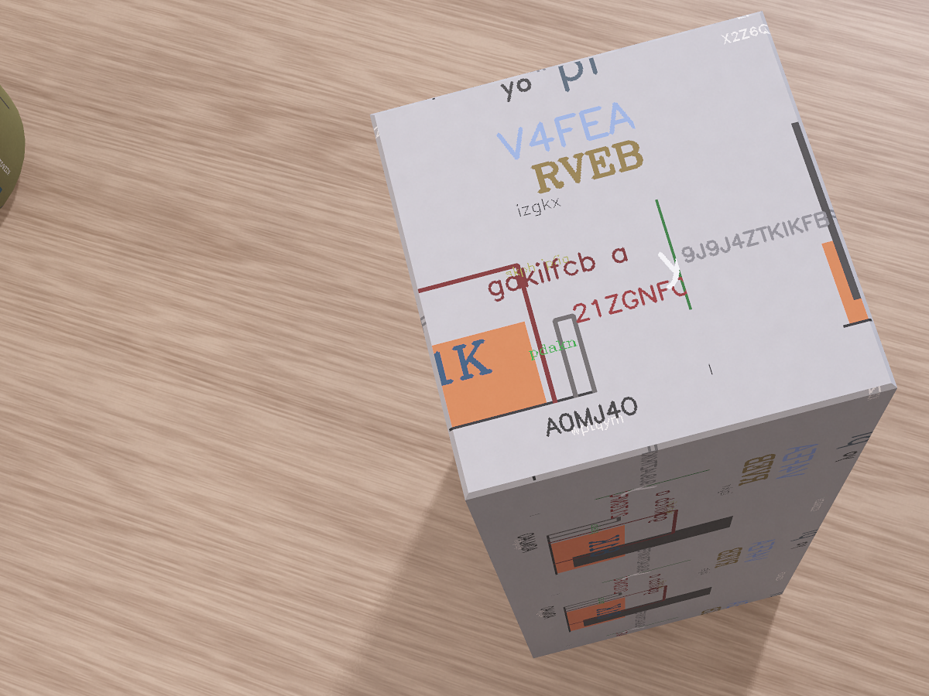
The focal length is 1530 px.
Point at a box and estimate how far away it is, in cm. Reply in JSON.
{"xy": [636, 326], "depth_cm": 24.3}
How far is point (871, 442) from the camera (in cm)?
42.2
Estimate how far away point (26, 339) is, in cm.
45.7
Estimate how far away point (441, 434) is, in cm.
43.5
